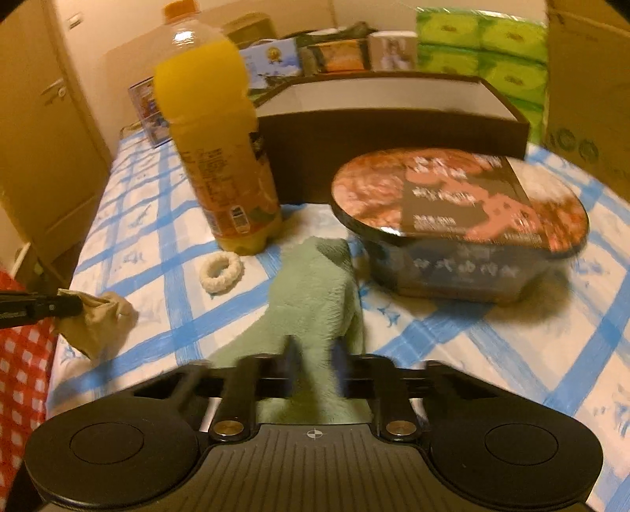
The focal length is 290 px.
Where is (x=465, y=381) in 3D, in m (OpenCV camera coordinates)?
(0.046, 0.033, 0.076)

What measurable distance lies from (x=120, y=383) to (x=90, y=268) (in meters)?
0.250

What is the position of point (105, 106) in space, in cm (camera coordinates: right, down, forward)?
(-117.4, -93.5, 114.8)

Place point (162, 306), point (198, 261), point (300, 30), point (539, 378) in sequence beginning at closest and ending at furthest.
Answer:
1. point (539, 378)
2. point (162, 306)
3. point (198, 261)
4. point (300, 30)

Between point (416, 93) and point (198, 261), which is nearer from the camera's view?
point (198, 261)

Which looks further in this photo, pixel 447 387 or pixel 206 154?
pixel 206 154

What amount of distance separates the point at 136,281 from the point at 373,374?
0.340 meters

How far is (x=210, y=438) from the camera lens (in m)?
0.054

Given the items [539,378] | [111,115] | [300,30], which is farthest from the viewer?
[300,30]

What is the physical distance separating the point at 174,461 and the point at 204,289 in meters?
0.258

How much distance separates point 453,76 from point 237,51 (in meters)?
0.365

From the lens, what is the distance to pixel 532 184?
0.610 feet

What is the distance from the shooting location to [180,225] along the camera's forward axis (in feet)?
1.284

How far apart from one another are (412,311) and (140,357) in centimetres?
25.5

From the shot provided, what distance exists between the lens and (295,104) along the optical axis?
1.577ft

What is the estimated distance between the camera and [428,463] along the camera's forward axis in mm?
46

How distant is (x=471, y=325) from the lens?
0.208 metres

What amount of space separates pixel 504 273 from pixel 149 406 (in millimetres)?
213

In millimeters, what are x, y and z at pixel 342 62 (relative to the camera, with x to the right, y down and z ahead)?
(74, -549, 624)

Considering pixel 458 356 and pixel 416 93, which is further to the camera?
pixel 416 93

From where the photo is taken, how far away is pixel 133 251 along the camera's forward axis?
0.374 meters

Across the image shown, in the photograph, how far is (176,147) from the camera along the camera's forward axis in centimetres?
24.3

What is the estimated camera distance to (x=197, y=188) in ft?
0.876
